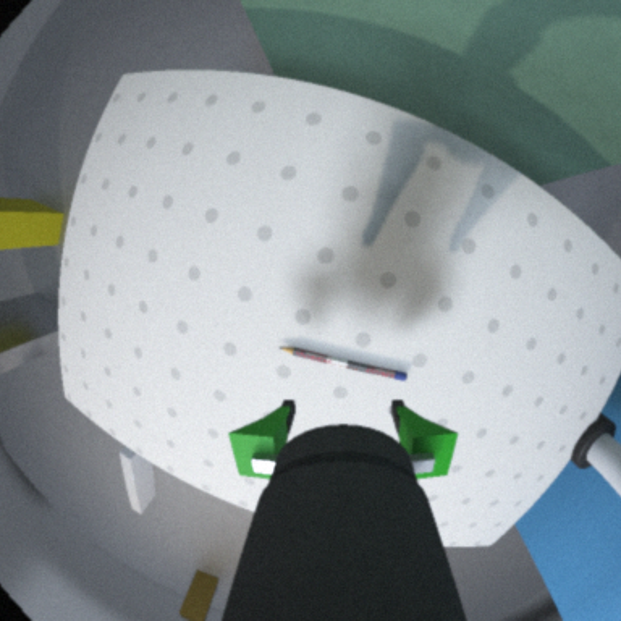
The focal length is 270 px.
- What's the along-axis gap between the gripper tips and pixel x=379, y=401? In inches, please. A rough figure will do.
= 3
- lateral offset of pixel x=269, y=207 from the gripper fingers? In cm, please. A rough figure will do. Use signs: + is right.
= -6
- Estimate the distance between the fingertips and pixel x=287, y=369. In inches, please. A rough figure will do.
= 4
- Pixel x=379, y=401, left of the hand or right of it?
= right
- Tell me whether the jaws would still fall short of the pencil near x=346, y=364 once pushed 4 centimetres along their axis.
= yes
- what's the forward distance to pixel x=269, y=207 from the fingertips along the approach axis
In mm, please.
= 72
